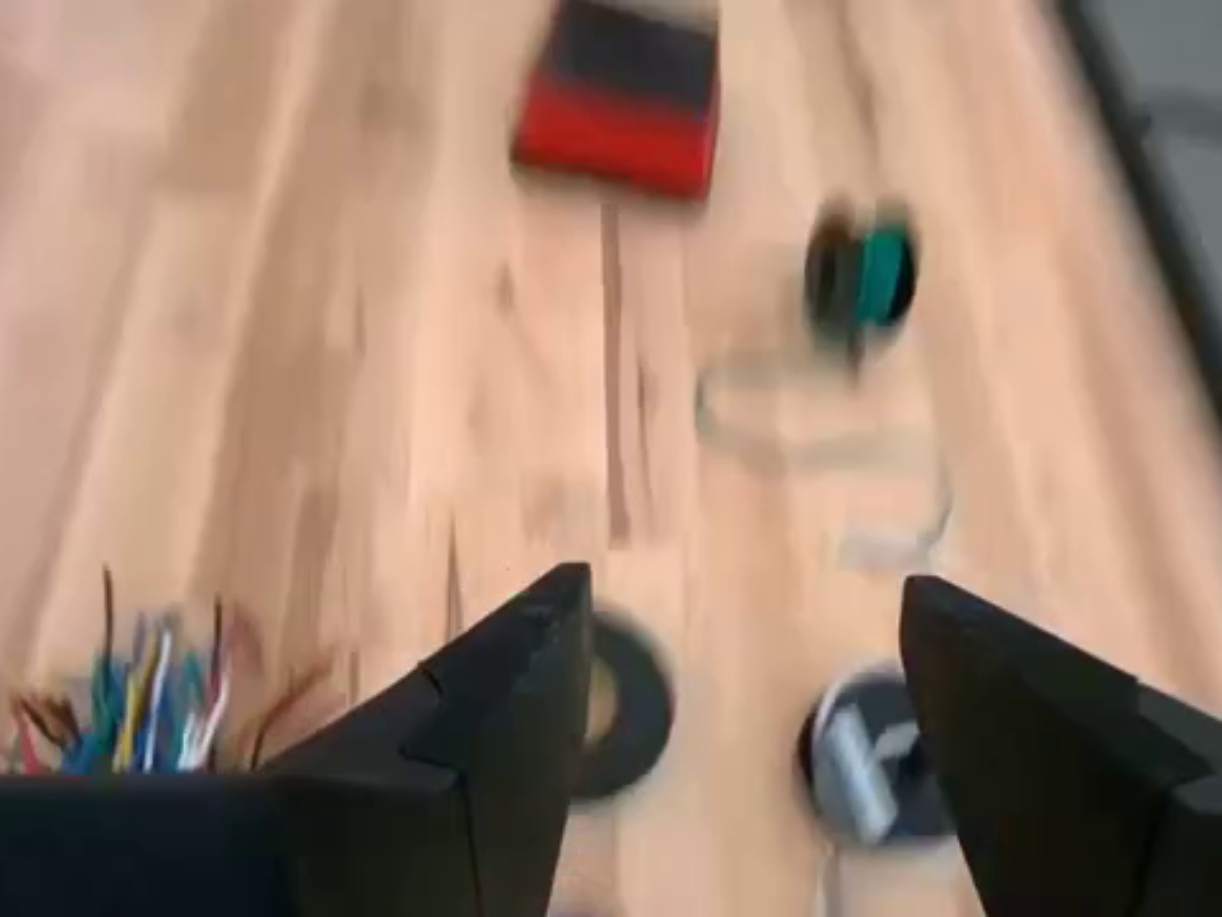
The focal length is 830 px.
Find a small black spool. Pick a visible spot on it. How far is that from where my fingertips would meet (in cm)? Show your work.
Where the fingertips would meet: at (756, 603), depth: about 10.9 cm
Small black spool: at (625, 750), depth: about 31.7 cm
Ahead = object depth - fingertip depth = 31.7 - 10.9 = 20.8 cm
Right of the fingertips: about -3.1 cm
Down from the fingertips: about 9.2 cm
Total distance = sqrt(ahead^2 + right^2 + down^2) = sqrt(20.8^2 + (-3.1)^2 + 9.2^2) = 23.0 cm
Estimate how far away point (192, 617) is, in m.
0.32
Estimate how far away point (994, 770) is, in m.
0.08
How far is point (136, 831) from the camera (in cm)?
3.5
